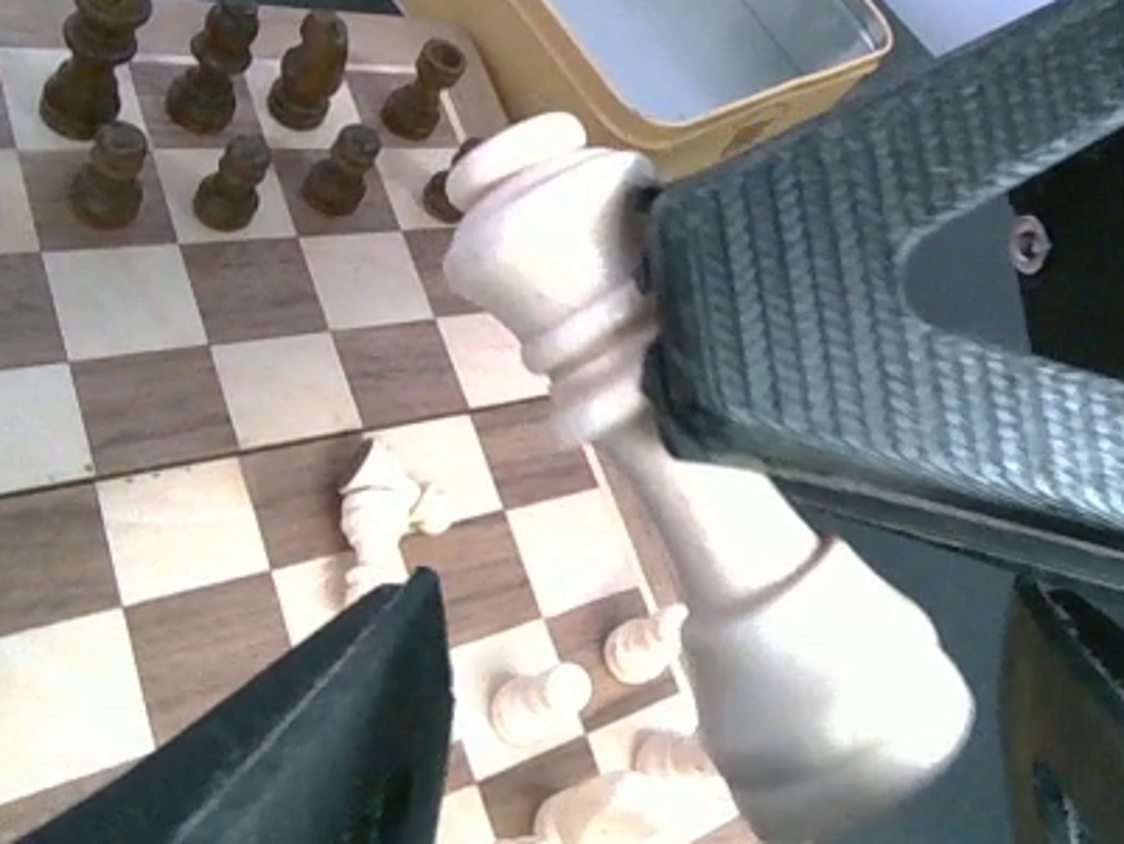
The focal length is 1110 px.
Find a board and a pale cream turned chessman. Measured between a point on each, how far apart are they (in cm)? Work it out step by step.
Board: at (91, 436), depth ≈ 23.9 cm
Pale cream turned chessman: at (833, 696), depth ≈ 6.5 cm
Gap across the image ≈ 14.5 cm
Depth gap = 23.9 - 6.5 = 17.4 cm
Distance = √(gap across the image² + depth gap²) = √(14.5² + 17.4²) = 22.6 cm
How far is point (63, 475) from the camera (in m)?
0.23
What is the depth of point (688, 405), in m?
0.06
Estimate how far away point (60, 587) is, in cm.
22.0
